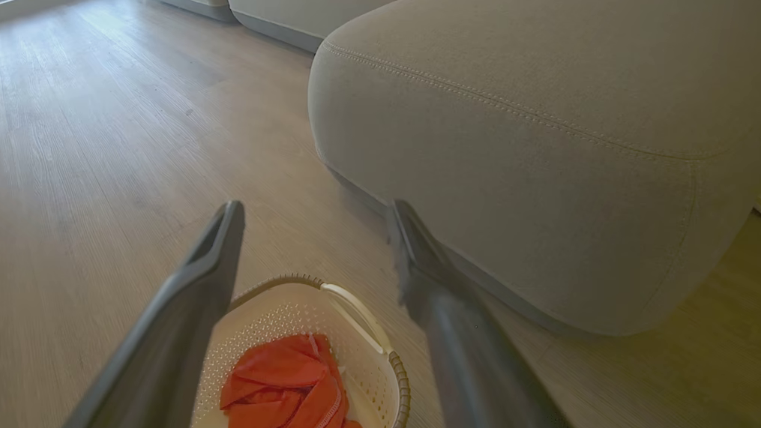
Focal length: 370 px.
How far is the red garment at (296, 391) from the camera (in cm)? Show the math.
Actual span ≈ 16.0 cm
Endpoints: (221, 391), (345, 391)
Span in the image = 345 − 221 = 124 px
Distance from the camera = focal length × actual span / span in the image = 370 × 16.0 / 124 = 47.7 cm
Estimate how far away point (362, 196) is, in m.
0.69
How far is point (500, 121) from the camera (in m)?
0.39
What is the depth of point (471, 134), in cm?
41.6
